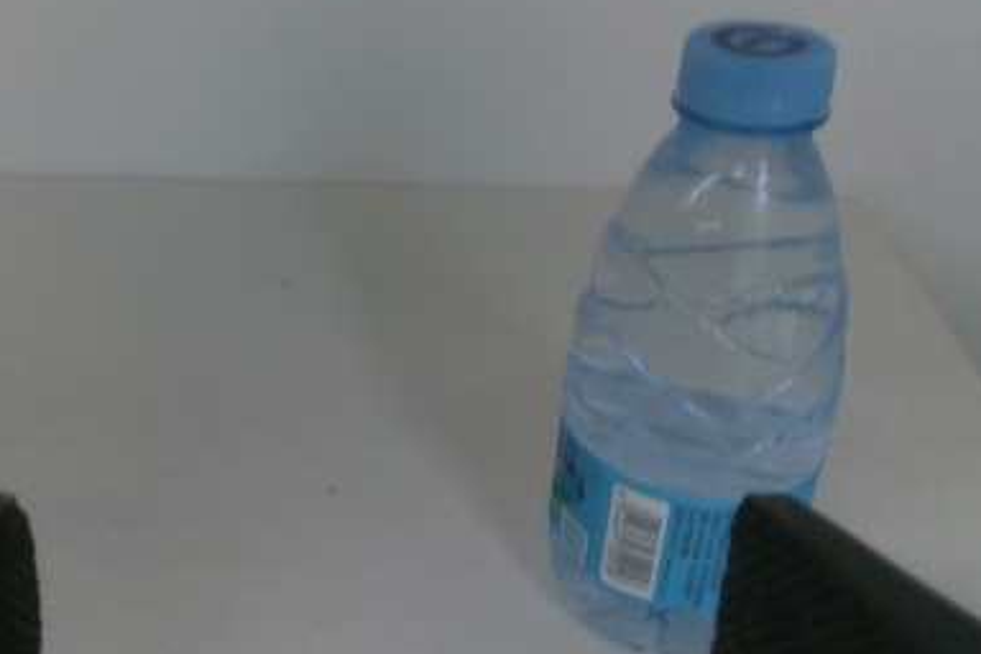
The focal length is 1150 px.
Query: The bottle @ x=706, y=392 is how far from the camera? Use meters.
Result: 0.263
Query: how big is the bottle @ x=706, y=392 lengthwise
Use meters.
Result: 0.161
